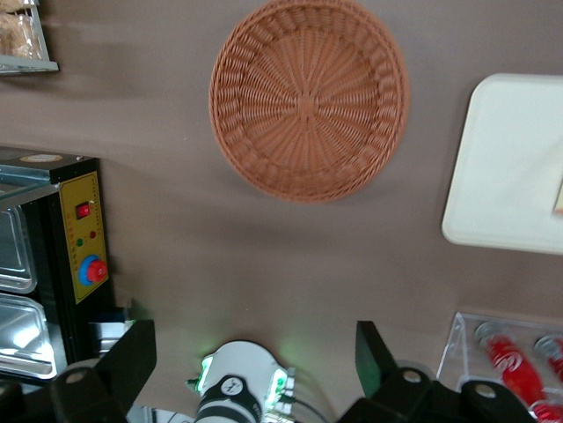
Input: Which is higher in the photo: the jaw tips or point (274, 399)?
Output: the jaw tips
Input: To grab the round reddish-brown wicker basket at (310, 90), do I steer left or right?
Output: right
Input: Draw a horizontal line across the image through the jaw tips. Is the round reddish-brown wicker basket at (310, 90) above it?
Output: yes
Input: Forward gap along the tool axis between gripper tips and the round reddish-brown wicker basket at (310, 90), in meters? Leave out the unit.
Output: 0.402
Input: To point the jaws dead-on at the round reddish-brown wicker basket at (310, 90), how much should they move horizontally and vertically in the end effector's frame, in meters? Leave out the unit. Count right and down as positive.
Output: (0.055, -0.184)
